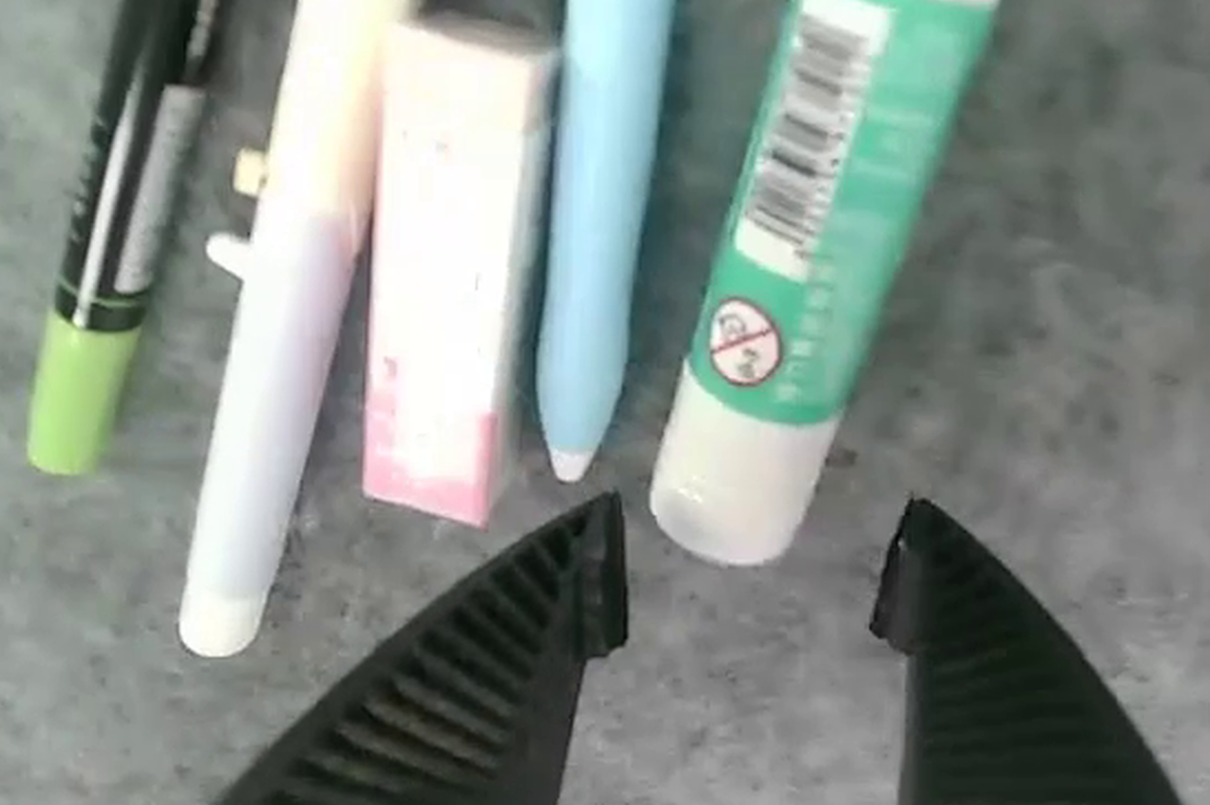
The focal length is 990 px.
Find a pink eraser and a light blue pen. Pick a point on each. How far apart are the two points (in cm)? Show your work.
Pink eraser: pixel (450, 266), depth ≈ 11.3 cm
Light blue pen: pixel (605, 178), depth ≈ 11.1 cm
Offset in the image plane ≈ 2.0 cm
Depth offset = 11.3 - 11.1 = 0.2 cm
Straight-line distance = sqrt(offset in the image plane^2 + depth offset^2) = sqrt(2.0^2 + 0.2^2) = 2.0 cm
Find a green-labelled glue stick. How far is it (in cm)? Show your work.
Location: (837, 197)
Edges: (742, 175), (912, 222)
Size in pixels = sqrt((912 - 742)^2 + (222 - 175)^2) = 176 px
True size ≈ 1.9 cm
Distance = focal length * true size / size in pixels = 990 * 1.9 / 176 = 10.7 cm
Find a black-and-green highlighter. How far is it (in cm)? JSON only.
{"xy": [129, 178], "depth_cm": 11.6}
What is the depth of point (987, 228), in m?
0.123
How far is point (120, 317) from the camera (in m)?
0.125
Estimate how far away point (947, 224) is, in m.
0.123
